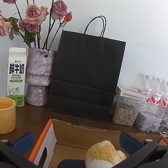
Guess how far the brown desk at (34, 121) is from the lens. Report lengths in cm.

42.0

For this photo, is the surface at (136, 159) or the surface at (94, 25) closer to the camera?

surface at (136, 159)

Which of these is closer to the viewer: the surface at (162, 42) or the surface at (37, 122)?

surface at (37, 122)

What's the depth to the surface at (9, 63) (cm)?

44.3

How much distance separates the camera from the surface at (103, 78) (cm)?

50.9

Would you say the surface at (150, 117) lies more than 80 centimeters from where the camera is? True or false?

False

